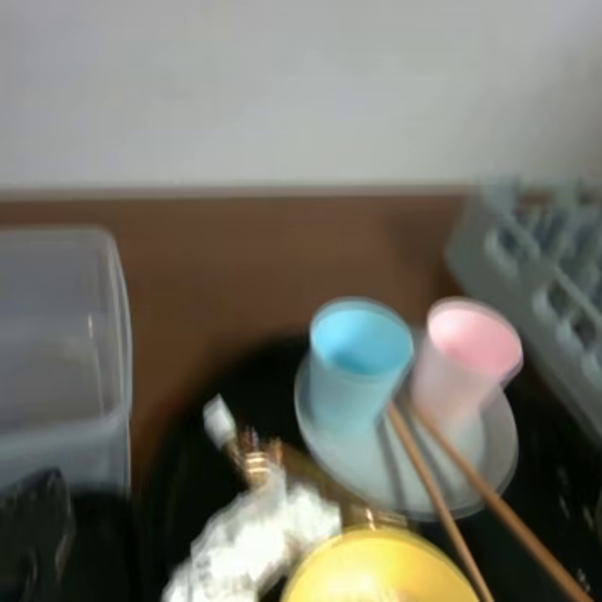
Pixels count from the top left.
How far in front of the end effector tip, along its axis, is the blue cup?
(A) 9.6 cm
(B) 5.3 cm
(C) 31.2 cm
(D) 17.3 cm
C
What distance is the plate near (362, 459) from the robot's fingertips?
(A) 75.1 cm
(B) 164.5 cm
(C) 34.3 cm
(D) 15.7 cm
C
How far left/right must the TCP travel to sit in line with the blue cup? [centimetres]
1.9 cm to the right
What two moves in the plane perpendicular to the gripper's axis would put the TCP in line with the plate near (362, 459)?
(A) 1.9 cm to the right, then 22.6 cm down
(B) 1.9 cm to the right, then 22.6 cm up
A
